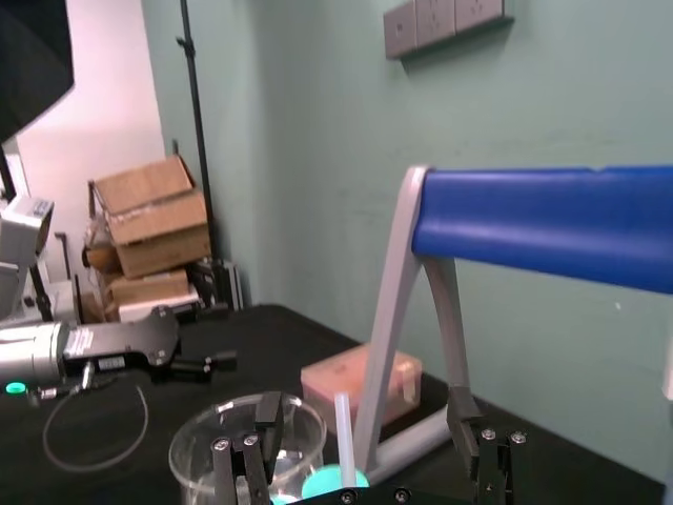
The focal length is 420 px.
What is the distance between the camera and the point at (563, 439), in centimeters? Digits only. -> 41.4
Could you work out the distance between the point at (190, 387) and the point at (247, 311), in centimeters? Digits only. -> 29.4
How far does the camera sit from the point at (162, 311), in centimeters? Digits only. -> 43.2
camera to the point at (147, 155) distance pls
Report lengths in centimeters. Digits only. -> 239.6
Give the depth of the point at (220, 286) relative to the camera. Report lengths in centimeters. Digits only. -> 132.0
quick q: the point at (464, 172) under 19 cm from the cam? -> No.
